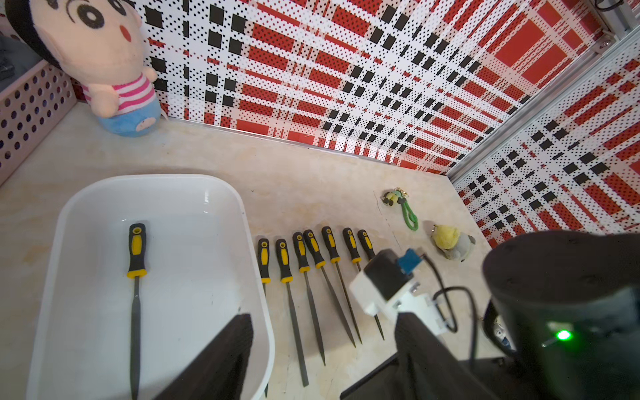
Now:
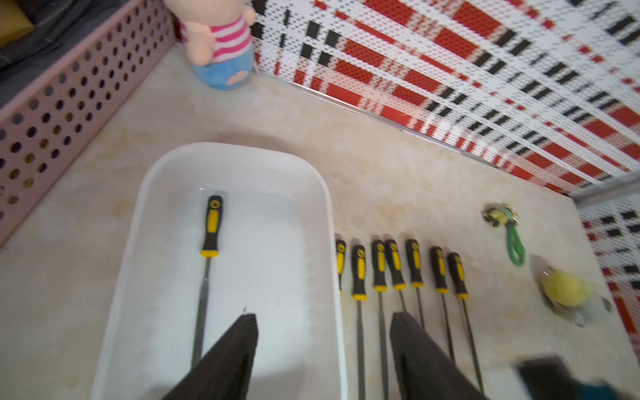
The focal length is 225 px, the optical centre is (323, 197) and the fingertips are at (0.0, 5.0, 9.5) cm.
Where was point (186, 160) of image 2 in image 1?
[100, 195]
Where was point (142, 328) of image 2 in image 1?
[73, 350]
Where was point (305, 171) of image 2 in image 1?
[217, 186]
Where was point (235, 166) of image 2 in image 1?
[151, 194]
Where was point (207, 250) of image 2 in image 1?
[134, 270]
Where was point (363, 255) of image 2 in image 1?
[285, 246]
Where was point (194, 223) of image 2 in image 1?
[118, 252]
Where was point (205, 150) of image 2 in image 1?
[118, 183]
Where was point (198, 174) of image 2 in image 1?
[114, 207]
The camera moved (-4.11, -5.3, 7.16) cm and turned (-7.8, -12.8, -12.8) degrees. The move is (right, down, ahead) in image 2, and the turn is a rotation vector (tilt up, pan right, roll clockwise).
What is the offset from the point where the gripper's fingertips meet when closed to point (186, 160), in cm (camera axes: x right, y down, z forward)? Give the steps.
Match in image 1: (100, 195)
Lens distortion: small, but non-square pixels can throw off triangulation
Depth by eye: about 21.6 cm
Right of the camera: about -13.2 cm
Down from the camera: about -3.3 cm
Offset = (right, down, depth) - fingertips = (-13.2, -3.3, 21.6) - (0.0, 5.0, 9.5) = (-13.2, -8.3, 12.1) cm
If I closed now, would that point be between the fingertips? no
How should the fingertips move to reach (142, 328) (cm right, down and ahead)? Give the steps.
Match in image 1: (73, 350)
Lens distortion: small
Without the rotation = (73, 350) rotated by (7.8, 12.8, 12.8) degrees = (157, 247)
Disparity in y = 247 - 328 = -81 px
Pixels from centre = 247 - 197 = 50 px
Depth = (focal length * move down - pixels from centre * move ahead) / disparity = (225 * (-5.3) - 50 * 7.16) / (-81) = (-1192.5 - 358) / (-81) = -1550.5 / (-81) = 19.1 cm
Right of the camera: about -15.4 cm
Down from the camera: about 10.4 cm
Offset = (right, down, depth) - fingertips = (-15.4, 10.4, 19.1) - (0.0, 5.0, 9.5) = (-15.4, 5.4, 9.6) cm
If I closed now, would that point be between the fingertips? no
